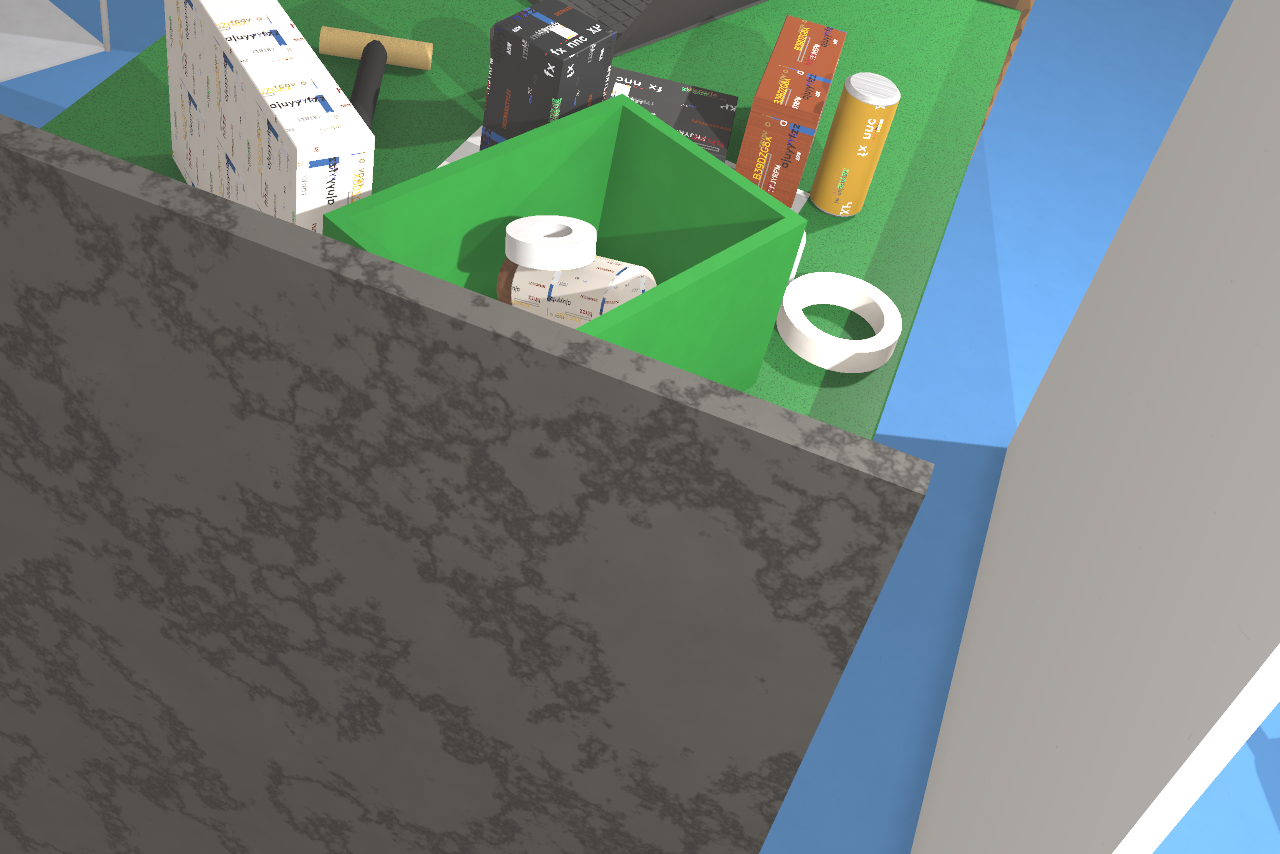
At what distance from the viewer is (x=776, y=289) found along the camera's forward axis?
113.8 centimetres

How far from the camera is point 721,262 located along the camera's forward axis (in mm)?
1048

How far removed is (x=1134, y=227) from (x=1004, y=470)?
489 millimetres

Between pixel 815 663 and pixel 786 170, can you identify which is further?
pixel 786 170

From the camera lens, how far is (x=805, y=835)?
1.71 m

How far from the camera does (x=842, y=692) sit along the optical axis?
1.87 m

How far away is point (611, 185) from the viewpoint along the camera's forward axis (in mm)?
1224

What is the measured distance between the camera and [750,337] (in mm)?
1157

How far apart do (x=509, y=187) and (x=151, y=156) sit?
1.240ft

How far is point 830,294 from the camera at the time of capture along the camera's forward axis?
1310 millimetres

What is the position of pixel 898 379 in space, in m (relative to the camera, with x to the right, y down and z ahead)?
(0.416, -0.076, 2.340)

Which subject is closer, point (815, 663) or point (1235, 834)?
point (815, 663)

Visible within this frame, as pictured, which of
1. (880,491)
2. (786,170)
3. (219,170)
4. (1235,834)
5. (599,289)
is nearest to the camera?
(880,491)

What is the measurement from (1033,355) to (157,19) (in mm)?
1701

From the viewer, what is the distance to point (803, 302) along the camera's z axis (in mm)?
1298

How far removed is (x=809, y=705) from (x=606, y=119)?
2.022 ft

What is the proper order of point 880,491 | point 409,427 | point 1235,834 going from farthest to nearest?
point 1235,834 → point 409,427 → point 880,491

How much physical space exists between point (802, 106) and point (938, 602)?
2.949 ft

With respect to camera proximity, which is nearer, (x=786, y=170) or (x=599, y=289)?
(x=599, y=289)

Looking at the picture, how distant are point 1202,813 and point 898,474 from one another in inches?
57.53

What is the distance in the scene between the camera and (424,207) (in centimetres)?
106.4

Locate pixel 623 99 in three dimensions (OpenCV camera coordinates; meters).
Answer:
(-0.013, -0.266, 1.180)

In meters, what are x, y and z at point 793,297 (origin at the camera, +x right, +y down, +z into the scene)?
(0.135, -0.114, 1.276)
